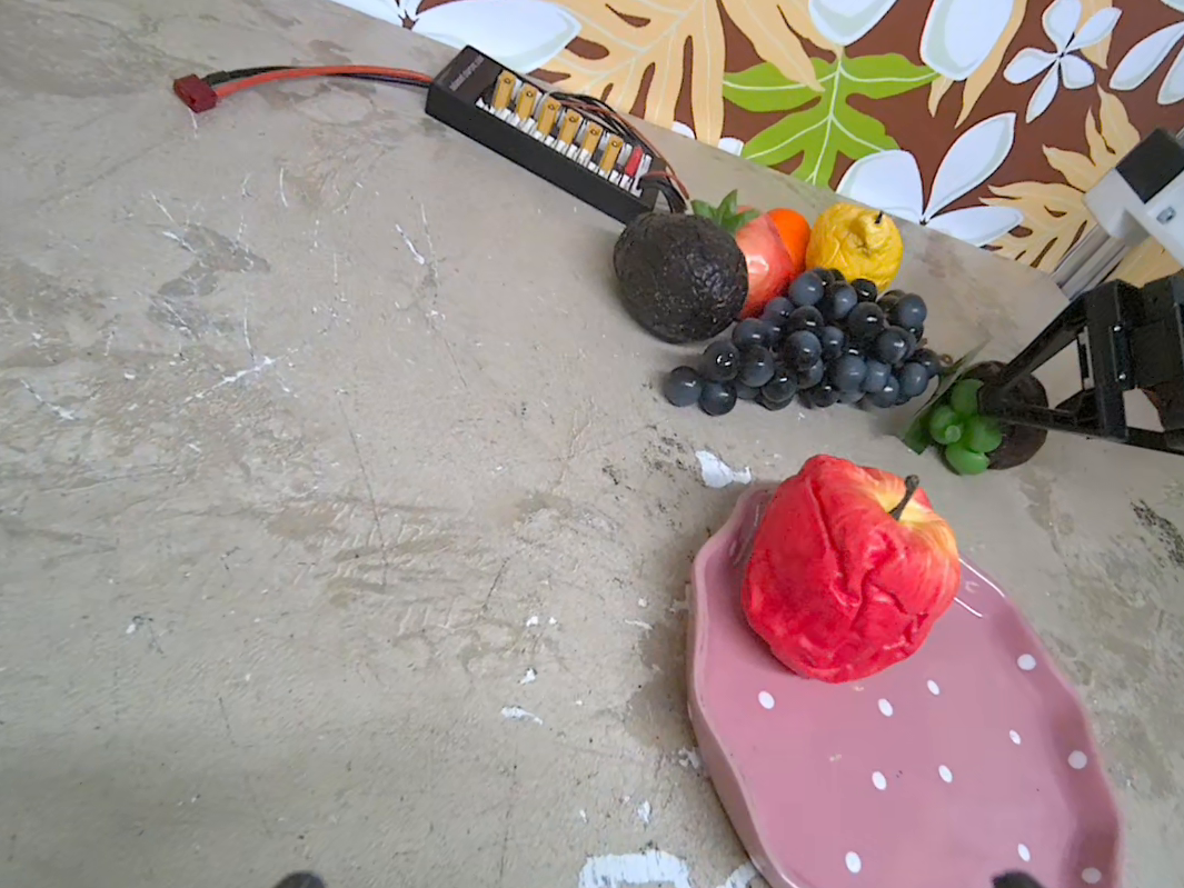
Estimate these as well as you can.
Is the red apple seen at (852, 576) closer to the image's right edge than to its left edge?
yes

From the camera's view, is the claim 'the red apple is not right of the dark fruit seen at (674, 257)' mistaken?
yes

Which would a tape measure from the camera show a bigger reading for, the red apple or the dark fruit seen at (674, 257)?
the dark fruit

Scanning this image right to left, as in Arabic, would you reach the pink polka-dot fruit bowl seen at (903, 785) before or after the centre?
before

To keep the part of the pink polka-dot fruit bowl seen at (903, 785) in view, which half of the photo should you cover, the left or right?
left

